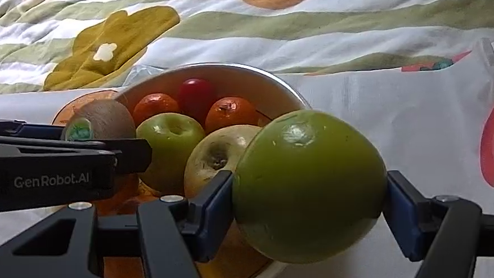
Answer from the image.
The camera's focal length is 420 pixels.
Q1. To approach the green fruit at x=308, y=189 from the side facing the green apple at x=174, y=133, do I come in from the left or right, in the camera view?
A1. left

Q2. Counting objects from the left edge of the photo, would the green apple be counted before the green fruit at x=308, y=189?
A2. yes

